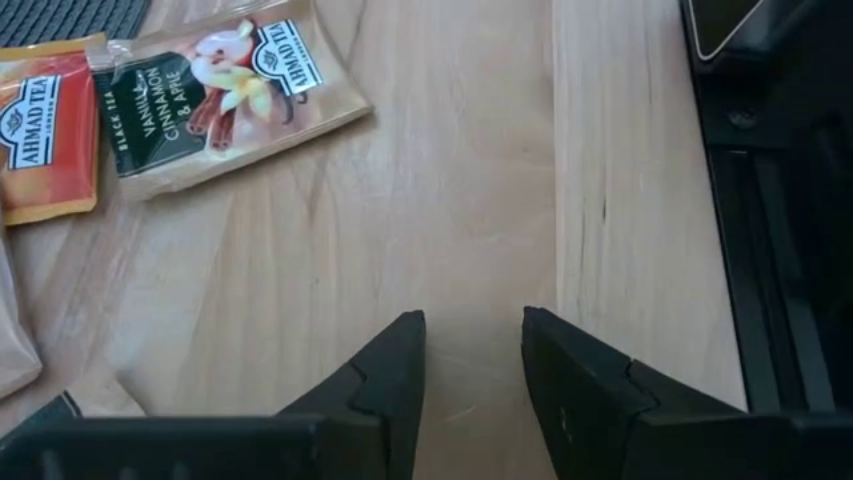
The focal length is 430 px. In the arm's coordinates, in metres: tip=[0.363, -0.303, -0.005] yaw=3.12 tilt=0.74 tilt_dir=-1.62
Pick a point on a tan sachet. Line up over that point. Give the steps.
Tan sachet: at (228, 87)
Spot straight below the gripper: (468, 322)
Gap right in the image ≈ -0.075 m
Gap up in the image ≈ 0.075 m
Image right, in the arm's axes = (cos(yaw), sin(yaw)) = (cos(3.12), sin(3.12)) = (-1.000, 0.022)
Image up, in the arm's axes = (-sin(yaw), cos(yaw)) = (-0.022, -1.000)
Move = gap right · image right + gap up · image up = -0.075 · (-1.000, 0.022) + 0.075 · (-0.022, -1.000) = (0.073, -0.077) m
New position = tip + move = (0.363, -0.303) + (0.073, -0.077) = (0.436, -0.380) m
Length of the move = √(0.073² + (-0.077)²) = 0.106 m
Lined up already (within 0.02 m)? 0.106 ≥ 0.02, so no
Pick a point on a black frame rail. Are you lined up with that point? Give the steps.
Black frame rail: at (772, 200)
Spot straight below the gripper: (468, 322)
Gap right in the image ≈ 0.085 m
Gap up in the image ≈ 0.032 m
Image right, in the arm's axes = (cos(yaw), sin(yaw)) = (cos(3.12), sin(3.12)) = (-1.000, 0.022)
Image up, in the arm's axes = (-sin(yaw), cos(yaw)) = (-0.022, -1.000)
Move = gap right · image right + gap up · image up = 0.085 · (-1.000, 0.022) + 0.032 · (-0.022, -1.000) = (-0.086, -0.030) m
New position = tip + move = (0.363, -0.303) + (-0.086, -0.030) = (0.277, -0.333) m
Length of the move = √((-0.086)² + (-0.030)²) = 0.091 m
Lined up (within 0.02 m)? 0.091 ≥ 0.02, so no
